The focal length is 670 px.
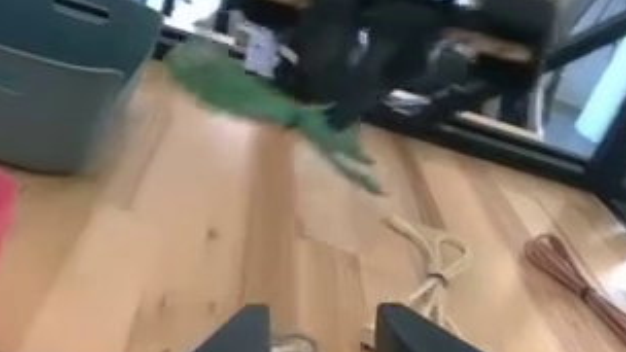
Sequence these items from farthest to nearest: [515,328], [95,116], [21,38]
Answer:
[21,38] > [515,328] > [95,116]

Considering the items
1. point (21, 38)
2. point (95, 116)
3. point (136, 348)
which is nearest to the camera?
point (136, 348)

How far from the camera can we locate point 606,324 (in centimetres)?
49.3

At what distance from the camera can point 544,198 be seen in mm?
711

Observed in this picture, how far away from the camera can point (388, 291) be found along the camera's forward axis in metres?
0.430

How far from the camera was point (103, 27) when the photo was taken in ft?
1.816

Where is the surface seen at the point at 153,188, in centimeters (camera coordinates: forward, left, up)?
(44.8, 10.9, -0.9)

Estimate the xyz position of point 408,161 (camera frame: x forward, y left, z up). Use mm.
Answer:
(672, -93, 13)

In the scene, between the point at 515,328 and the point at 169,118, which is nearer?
the point at 515,328

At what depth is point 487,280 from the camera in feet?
1.612

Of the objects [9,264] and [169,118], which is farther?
[169,118]

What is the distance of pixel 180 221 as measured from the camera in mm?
421

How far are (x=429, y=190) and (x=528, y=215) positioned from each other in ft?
0.348

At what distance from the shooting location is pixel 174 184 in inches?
18.30

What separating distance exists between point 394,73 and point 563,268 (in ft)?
0.833

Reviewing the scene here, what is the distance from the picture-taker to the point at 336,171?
0.586m

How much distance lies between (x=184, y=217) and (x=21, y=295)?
0.136 m

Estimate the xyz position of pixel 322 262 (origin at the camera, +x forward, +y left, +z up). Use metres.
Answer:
(0.436, -0.005, -0.057)

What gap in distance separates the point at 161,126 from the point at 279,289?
0.218 m

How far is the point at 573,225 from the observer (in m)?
0.660

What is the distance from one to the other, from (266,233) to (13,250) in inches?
6.51

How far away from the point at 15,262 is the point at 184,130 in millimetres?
243

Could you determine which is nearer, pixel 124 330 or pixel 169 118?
pixel 124 330
